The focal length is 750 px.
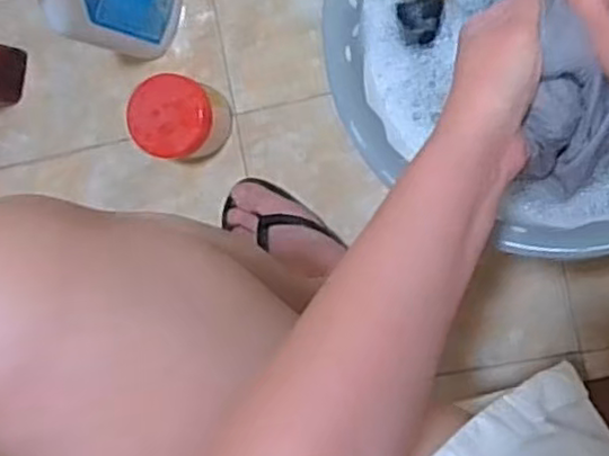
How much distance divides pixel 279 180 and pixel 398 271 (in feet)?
1.255

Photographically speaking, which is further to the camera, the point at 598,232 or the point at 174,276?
the point at 598,232

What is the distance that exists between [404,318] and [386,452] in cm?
5.7

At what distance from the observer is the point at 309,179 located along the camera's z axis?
2.303 feet

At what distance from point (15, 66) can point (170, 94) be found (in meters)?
0.158

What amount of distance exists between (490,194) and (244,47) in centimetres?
40.4

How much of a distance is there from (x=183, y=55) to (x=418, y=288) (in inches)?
17.82

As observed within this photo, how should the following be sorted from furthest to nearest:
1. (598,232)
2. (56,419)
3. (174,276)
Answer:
(598,232)
(174,276)
(56,419)

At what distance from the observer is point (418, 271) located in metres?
0.335

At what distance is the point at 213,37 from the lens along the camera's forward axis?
28.06 inches

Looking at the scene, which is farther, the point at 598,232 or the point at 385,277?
the point at 598,232

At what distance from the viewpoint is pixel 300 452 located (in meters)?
0.301

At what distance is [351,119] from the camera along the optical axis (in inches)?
19.05

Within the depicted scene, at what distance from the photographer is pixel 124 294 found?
35.0 cm

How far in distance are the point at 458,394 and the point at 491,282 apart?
0.328 feet

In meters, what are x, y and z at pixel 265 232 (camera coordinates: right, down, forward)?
(-0.030, 0.003, 0.681)

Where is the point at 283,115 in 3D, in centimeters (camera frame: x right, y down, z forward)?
(-1.6, -10.5, 70.6)

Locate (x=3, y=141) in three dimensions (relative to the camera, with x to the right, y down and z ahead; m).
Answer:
(-0.262, -0.081, 0.741)

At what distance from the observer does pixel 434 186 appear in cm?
34.7

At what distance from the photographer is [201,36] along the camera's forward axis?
71.4 cm

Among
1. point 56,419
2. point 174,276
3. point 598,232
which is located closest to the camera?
point 56,419

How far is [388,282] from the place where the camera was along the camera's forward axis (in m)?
0.330
